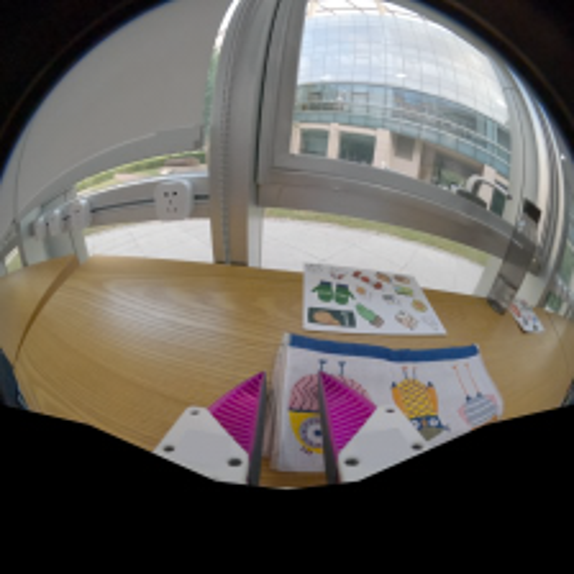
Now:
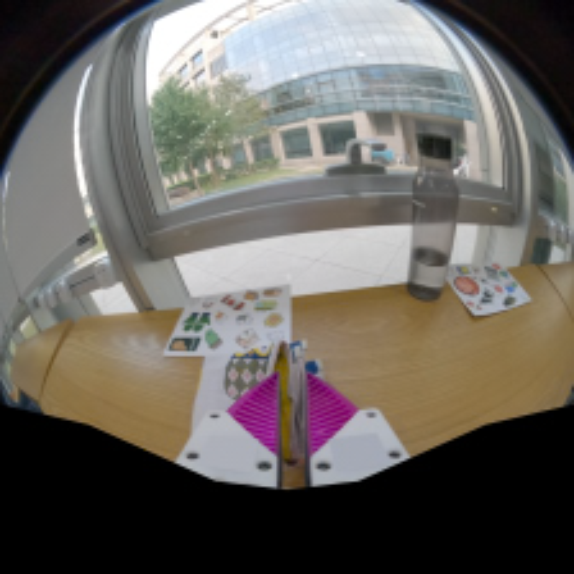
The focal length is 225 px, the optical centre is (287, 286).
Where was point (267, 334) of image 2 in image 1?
[422, 318]
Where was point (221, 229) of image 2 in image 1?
[367, 200]
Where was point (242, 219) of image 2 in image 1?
[396, 200]
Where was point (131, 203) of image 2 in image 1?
[268, 126]
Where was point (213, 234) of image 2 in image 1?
[357, 202]
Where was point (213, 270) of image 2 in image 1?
[298, 241]
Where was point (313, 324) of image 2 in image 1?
[449, 315]
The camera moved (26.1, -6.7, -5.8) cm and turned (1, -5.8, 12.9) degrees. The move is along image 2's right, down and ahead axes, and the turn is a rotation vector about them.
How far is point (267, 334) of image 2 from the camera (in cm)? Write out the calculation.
In image 1: (422, 318)
Lens distortion: too large to triangulate
Estimated depth ≈ 32.2 cm
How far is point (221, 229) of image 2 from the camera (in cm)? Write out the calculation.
In image 1: (367, 200)
Lens distortion: too large to triangulate
Estimated depth ≈ 39.9 cm
